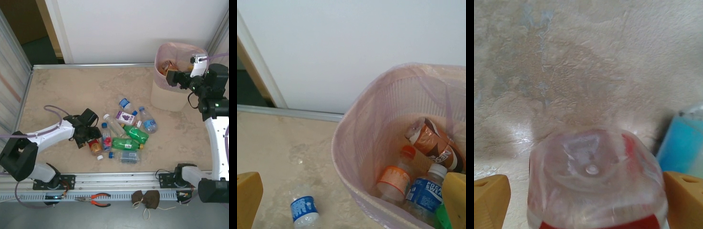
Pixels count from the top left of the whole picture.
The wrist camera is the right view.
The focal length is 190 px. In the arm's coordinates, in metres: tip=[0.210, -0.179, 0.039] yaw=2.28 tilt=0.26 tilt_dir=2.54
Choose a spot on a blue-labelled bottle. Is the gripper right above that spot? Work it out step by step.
Blue-labelled bottle: pixel (683, 143)
Spot straight below the gripper: (573, 154)
Offset right in the picture ≈ 0.080 m
Offset up in the picture ≈ -0.001 m
Picture right, in the arm's axes = (cos(yaw), sin(yaw)) = (cos(2.28), sin(2.28)) = (-0.651, 0.759)
Picture up, in the arm's axes = (-sin(yaw), cos(yaw)) = (-0.759, -0.651)
Move = offset right × picture right + offset up × picture up = 0.080 × (-0.651, 0.759) + (-0.001) × (-0.759, -0.651) = (-0.051, 0.061) m
Target = tip + move = (0.210, -0.179) + (-0.051, 0.061) = (0.159, -0.118) m
Length of the move = √((-0.051)² + 0.061²) = 0.080 m
Lined up (within 0.02 m)? 0.080 ≥ 0.02, so no
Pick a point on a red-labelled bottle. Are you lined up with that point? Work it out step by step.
Red-labelled bottle: pixel (595, 176)
Spot straight below the gripper: (573, 154)
Offset right in the picture ≈ 0.002 m
Offset up in the picture ≈ 0.016 m, ignoring height (the point only appears below the landing spot because of the viewpoint)
Picture right, in the arm's axes = (cos(yaw), sin(yaw)) = (cos(2.28), sin(2.28)) = (-0.651, 0.759)
Picture up, in the arm's axes = (-sin(yaw), cos(yaw)) = (-0.759, -0.651)
Move = offset right × picture right + offset up × picture up = 0.002 × (-0.651, 0.759) + 0.016 × (-0.759, -0.651) = (-0.013, -0.009) m
Target = tip + move = (0.210, -0.179) + (-0.013, -0.009) = (0.197, -0.188) m
Length of the move = √((-0.013)² + (-0.009)²) = 0.016 m
Lined up (within 0.02 m)? 0.016 < 0.02, so yes
